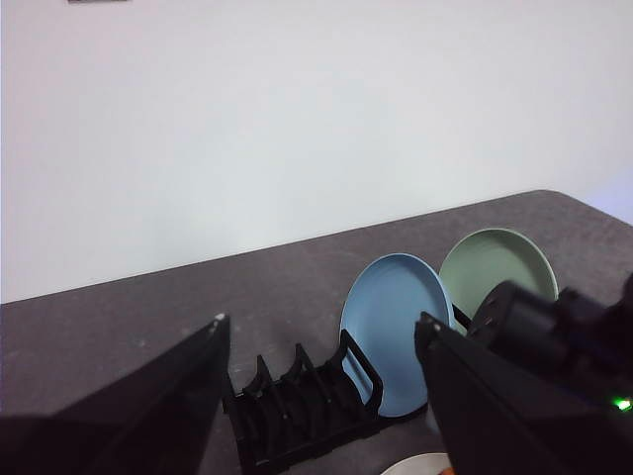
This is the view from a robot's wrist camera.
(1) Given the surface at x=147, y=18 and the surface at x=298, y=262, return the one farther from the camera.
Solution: surface at x=298, y=262
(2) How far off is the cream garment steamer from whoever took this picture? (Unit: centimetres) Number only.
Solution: not in frame
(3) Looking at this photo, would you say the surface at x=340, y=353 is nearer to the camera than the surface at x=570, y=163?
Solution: yes
